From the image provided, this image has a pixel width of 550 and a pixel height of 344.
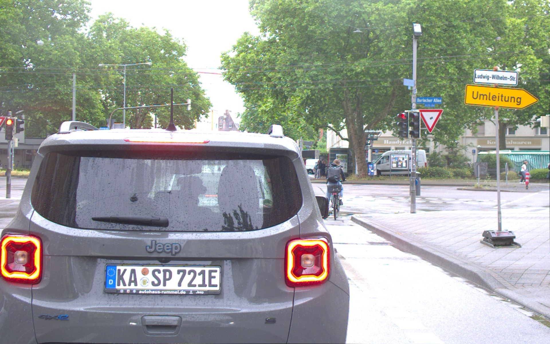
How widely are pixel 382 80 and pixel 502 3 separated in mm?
10591

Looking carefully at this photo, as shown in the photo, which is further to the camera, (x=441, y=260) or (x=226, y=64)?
(x=226, y=64)

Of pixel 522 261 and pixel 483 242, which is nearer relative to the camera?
pixel 522 261

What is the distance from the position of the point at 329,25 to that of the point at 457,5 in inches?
369

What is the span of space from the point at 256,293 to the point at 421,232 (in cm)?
1638

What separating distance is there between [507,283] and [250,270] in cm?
852

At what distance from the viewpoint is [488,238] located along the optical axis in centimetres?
1830

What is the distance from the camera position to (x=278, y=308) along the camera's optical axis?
14.5 feet

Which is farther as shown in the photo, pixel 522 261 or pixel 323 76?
pixel 323 76

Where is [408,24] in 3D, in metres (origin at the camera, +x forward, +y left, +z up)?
(69.25, -9.53, 10.09)

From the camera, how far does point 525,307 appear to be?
10.8 meters

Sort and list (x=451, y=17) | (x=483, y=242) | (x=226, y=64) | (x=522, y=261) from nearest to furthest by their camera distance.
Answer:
(x=522, y=261), (x=483, y=242), (x=451, y=17), (x=226, y=64)

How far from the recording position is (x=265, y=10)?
245ft

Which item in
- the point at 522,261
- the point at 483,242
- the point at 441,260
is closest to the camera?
the point at 522,261

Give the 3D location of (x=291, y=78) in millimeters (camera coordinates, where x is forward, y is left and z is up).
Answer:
(71483, -1314, 6527)

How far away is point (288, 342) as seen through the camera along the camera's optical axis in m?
4.42

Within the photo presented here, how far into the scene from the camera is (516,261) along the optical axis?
14.3m

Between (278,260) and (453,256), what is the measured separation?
11.2 m

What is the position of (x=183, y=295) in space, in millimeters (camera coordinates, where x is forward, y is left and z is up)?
(4432, 403, -568)

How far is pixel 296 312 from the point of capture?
14.5ft

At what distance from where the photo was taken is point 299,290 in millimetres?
4523

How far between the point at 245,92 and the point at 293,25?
6.20 meters

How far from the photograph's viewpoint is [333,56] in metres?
72.2
